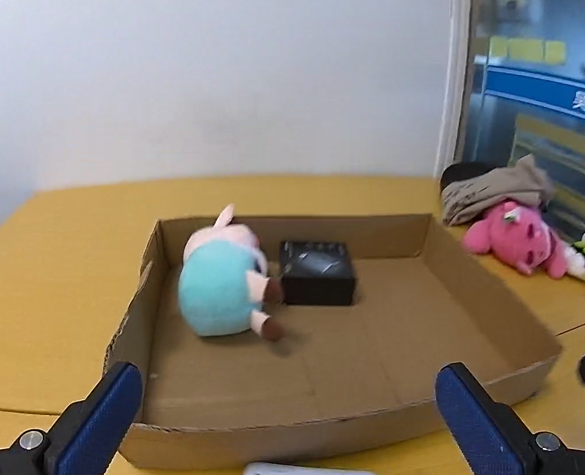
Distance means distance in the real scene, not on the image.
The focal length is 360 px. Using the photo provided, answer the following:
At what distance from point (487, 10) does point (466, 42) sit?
0.16 m

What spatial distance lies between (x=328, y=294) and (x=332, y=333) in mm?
57

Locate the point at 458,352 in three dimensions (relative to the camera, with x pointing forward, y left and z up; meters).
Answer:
(0.388, -0.206, -0.140)

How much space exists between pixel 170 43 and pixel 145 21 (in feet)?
0.32

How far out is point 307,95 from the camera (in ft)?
3.17

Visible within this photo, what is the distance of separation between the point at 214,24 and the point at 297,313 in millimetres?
795

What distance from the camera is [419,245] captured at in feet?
1.90

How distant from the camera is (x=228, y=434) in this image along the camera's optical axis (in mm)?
201

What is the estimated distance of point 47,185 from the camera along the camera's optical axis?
0.86 meters

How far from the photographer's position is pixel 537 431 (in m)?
0.27

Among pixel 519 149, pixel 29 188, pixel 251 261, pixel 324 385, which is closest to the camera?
pixel 324 385

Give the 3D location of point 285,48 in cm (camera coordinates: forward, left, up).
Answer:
(89.0, 1.9, 52.7)

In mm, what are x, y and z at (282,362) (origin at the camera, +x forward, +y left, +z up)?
(365, 11, -135)

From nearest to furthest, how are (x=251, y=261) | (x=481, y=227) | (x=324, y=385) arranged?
1. (x=324, y=385)
2. (x=251, y=261)
3. (x=481, y=227)

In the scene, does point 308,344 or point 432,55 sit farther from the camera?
point 432,55

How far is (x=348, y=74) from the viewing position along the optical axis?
0.96 metres

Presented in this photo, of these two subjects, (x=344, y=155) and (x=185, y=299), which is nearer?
(x=185, y=299)

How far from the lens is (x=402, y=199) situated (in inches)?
36.31

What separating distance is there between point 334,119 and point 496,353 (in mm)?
818

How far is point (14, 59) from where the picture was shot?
67.4cm

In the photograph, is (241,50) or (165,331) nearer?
(165,331)

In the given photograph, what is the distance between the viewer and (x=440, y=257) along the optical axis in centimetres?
53.1

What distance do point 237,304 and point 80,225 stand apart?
1.684ft
